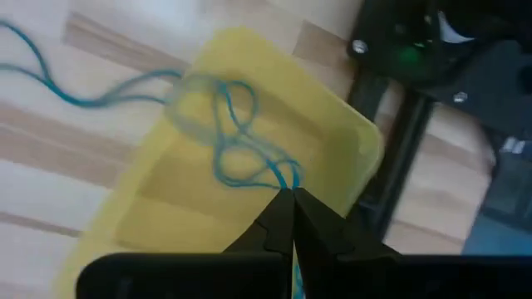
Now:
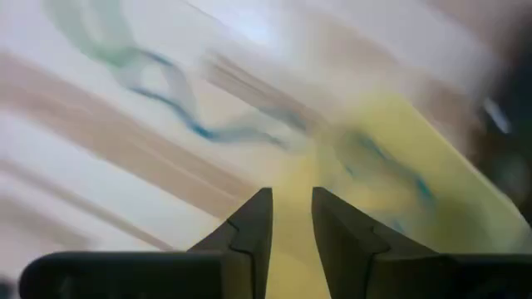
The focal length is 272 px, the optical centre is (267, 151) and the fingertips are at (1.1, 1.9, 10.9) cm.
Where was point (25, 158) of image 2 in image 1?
out of view
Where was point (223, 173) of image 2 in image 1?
[108, 141]
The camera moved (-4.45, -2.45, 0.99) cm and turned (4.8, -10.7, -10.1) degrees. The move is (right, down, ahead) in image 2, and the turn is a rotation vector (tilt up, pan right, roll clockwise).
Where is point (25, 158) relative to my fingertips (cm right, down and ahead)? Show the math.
In image 1: out of view, so can't triangulate
Estimated depth ≈ 20.8 cm
Right of the camera ≈ -18.8 cm
Down from the camera ≈ 0.5 cm
From the fingertips = (right, down, depth) - fingertips = (-18.8, 0.5, 20.8) - (1.1, 1.9, 10.9) = (-19.9, -1.4, 9.9) cm
Between the fingers? no
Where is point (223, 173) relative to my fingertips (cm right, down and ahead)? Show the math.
In image 1: (108, 141)
Lens distortion: small
Corrected for the turn = (108, 141) rotated by (-4.8, 10.7, 10.1) degrees = (172, 142)
Disparity in x = 172 - 223 = -51 px
Pixels from centre = 172 - 267 = -95 px
Depth = (focal length · move right - pixels from centre · move ahead) / disparity = (272 · (-4.45) - (-95) · 0.99) / (-51) = (-1210.4 - (-94.05)) / (-51) = -1116.35 / (-51) = 21.9 cm
Right of the camera = (x - centre x) · depth / focal length = (223 - 267) · 21.9 / 272 = -3.5 cm
Down from the camera = (y - centre y) · depth / focal length = (173 - 151) · 21.9 / 272 = 1.8 cm
From the fingertips = (right, down, depth) - fingertips = (-3.5, 1.8, 21.9) - (1.1, 1.9, 10.9) = (-4.6, -0.1, 11.0) cm
Between the fingers? no
